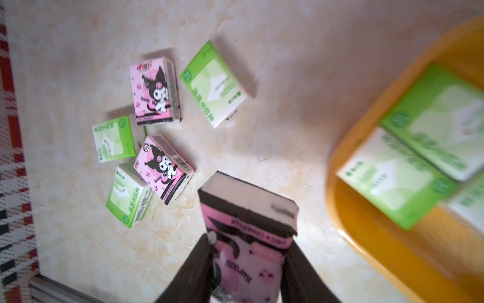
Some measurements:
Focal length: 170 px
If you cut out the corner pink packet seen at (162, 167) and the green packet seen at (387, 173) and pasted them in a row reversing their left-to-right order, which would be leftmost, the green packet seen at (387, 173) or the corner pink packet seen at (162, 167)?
the green packet

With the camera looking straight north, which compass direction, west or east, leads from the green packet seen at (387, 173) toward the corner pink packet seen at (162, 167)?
west

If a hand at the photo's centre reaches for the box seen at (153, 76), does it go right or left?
left

